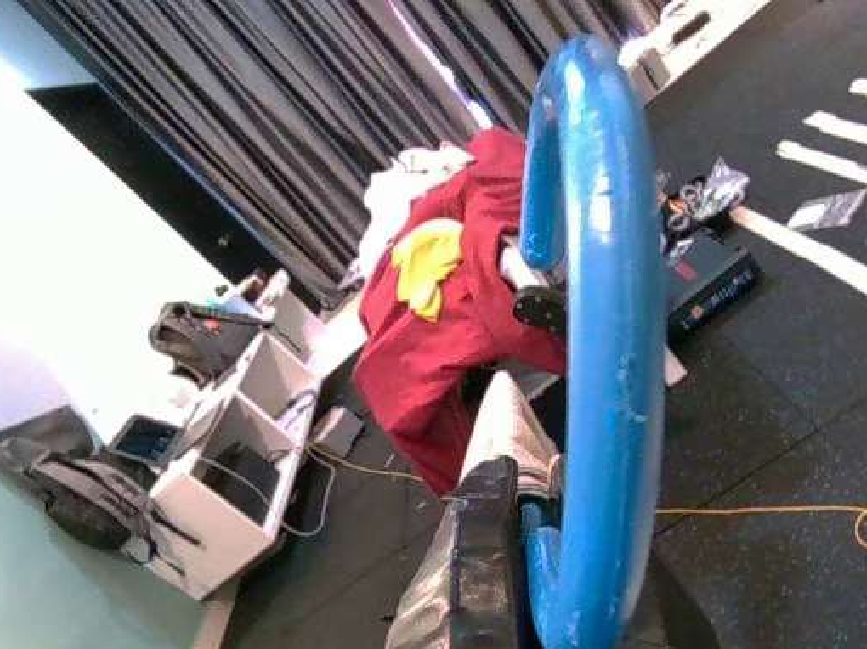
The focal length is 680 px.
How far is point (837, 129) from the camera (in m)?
1.55
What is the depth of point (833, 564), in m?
0.89
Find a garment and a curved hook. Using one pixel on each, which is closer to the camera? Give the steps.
Garment: pixel (425, 255), depth: about 129.2 cm
Curved hook: pixel (589, 182), depth: about 5.3 cm
Comparison: 5.3 < 129.2
Answer: curved hook
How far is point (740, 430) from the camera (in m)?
1.15
